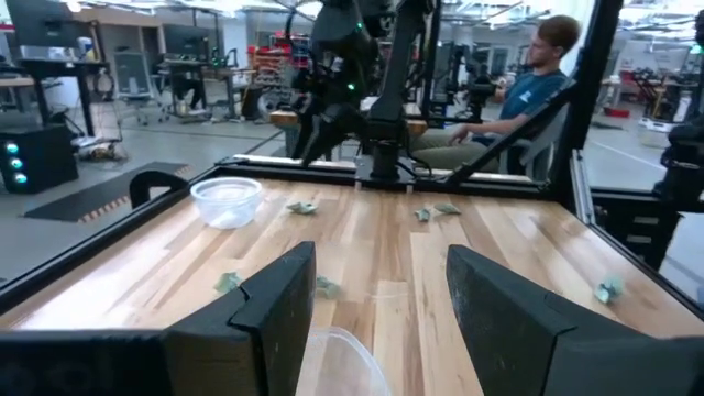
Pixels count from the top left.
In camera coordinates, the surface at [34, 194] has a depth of 2.76 m.
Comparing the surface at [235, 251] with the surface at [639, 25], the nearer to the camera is the surface at [235, 251].
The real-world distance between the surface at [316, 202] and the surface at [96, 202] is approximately 2.73 m.
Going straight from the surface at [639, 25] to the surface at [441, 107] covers 3.49 m.
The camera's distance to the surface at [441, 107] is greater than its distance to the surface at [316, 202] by 1.55 m.
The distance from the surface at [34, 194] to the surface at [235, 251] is 3.26 m.
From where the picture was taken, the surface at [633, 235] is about 0.76 m away.
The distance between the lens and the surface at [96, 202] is 2.67 m.
